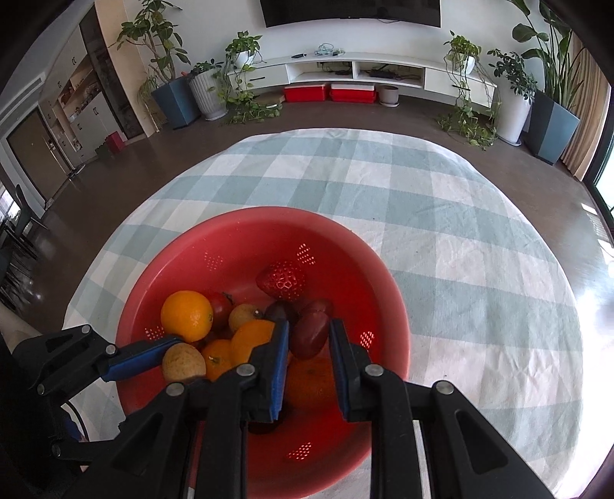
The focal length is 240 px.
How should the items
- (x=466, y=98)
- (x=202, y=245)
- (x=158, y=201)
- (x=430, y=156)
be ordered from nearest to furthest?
(x=202, y=245) → (x=430, y=156) → (x=158, y=201) → (x=466, y=98)

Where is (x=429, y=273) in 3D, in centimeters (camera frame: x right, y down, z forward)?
(10.5, 0.6, 18.5)

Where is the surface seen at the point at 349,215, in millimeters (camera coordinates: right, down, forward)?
(43, -52, 232)

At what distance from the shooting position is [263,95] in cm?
169.0

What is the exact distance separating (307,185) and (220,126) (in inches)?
74.29

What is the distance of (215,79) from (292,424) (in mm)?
2261

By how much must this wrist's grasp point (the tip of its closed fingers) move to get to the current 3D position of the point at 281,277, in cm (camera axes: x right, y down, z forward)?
(-2.0, -2.9, 3.5)

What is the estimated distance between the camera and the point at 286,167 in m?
0.293

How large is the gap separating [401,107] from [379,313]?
1912mm

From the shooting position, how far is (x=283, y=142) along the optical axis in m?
0.332

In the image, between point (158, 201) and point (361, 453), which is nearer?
point (361, 453)

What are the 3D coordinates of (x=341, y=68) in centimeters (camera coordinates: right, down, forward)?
(26.9, -159.5, 137.6)

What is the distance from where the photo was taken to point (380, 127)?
1242 millimetres

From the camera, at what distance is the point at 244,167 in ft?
1.009

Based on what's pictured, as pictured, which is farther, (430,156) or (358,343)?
(430,156)

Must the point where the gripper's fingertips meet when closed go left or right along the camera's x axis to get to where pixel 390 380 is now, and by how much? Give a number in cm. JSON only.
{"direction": "right", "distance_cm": 2.7}

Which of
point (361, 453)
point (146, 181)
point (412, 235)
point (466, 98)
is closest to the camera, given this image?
point (361, 453)

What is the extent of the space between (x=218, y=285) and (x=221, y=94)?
6.854 ft

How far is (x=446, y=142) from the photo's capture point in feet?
3.622

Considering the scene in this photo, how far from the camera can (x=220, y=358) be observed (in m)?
0.139

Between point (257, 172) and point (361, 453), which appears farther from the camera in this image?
point (257, 172)

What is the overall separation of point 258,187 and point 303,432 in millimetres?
264

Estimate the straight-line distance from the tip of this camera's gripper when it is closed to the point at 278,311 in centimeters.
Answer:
3.7

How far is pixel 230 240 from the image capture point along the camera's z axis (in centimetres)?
17.9

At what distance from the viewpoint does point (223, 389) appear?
0.066m

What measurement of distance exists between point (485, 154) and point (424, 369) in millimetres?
1556

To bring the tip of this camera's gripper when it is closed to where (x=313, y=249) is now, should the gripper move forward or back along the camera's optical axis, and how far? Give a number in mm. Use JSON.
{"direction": "forward", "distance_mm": 39}
